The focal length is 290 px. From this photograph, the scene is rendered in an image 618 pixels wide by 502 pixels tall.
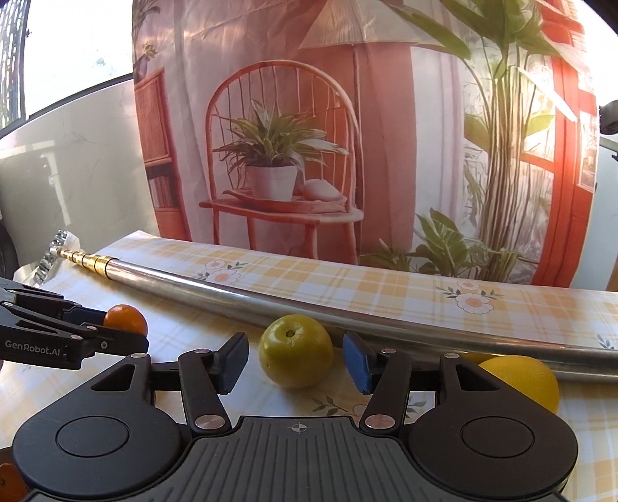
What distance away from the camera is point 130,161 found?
1.004 m

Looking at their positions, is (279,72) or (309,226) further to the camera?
(309,226)

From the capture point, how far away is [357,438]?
0.166ft

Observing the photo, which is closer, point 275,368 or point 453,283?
point 275,368

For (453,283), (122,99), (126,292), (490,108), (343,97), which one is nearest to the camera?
(453,283)

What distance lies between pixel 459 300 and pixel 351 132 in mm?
411

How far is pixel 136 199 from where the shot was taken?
108.4 cm

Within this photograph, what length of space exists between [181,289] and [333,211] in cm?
43.3

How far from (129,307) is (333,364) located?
0.161m

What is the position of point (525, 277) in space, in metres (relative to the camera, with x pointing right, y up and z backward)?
(0.462, -0.016, -0.447)

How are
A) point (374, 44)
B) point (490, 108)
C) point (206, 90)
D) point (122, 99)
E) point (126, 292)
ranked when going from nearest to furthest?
point (126, 292) < point (490, 108) < point (374, 44) < point (206, 90) < point (122, 99)

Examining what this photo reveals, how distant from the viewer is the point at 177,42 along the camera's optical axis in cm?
56.3

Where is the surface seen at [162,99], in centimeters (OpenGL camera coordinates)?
(-39.1, 50.1, -67.4)

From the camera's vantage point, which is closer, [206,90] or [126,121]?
[206,90]

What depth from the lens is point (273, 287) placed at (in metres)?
0.296

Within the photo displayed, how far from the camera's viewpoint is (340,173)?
0.575m

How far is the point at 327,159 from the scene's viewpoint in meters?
0.573

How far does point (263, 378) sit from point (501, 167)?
51.6 cm

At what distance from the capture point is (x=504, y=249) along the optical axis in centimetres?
45.8

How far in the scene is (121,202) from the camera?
1068mm

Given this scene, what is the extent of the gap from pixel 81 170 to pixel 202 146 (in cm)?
72.5

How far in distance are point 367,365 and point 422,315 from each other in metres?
0.161

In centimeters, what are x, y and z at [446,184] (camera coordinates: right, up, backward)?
(28.5, 16.2, -47.7)
